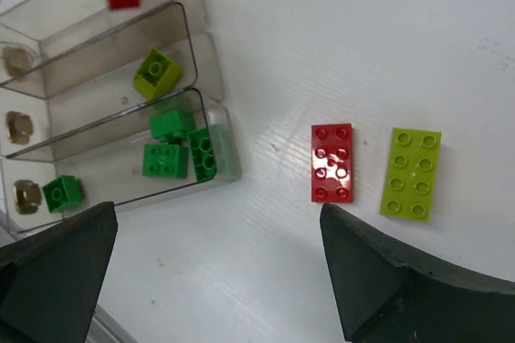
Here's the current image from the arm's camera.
Of the bright green lego at pixel <412, 163> and the small green lego at pixel <63, 192>, how many sit further right in the photo than the small green lego at pixel <63, 192>: one or none?
=> One.
At a constant speed, which of the bright green lego at pixel <412, 163> or the small green lego at pixel <63, 192> would the camera reach sooner if heading straight for it?
=> The bright green lego.
For someone being photographed and looking back at this camera, is the bright green lego at pixel <412, 163> on their right or left?
=> Left.
If a second camera were placed far out along the first camera's view direction, facing back at it, which object would it see as more distant, the small green lego at pixel <63, 192> or the bright green lego at pixel <412, 163>?
=> The bright green lego.
